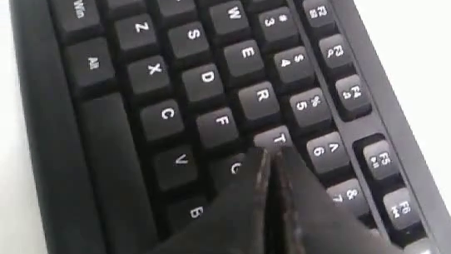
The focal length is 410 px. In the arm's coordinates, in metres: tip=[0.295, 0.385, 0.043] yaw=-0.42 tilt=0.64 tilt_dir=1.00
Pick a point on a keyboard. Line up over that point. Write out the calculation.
Keyboard: pixel (166, 32)
Going straight down, the gripper lands at: (256, 198)
Error right in the image ≈ -0.039 m
Error up in the image ≈ 0.066 m
Image right, in the arm's axes = (cos(yaw), sin(yaw)) = (cos(-0.42), sin(-0.42)) = (0.913, -0.408)
Image up, in the arm's axes = (-sin(yaw), cos(yaw)) = (0.408, 0.913)
Move = error right × image right + error up × image up = -0.039 × (0.913, -0.408) + 0.066 × (0.408, 0.913) = (-0.009, 0.076) m
Goal = tip + move = (0.295, 0.385) + (-0.009, 0.076) = (0.286, 0.461) m
Length of the move = √((-0.009)² + 0.076²) = 0.077 m
Lined up to begin with (within 0.02 m)? 0.077 ≥ 0.02, so no
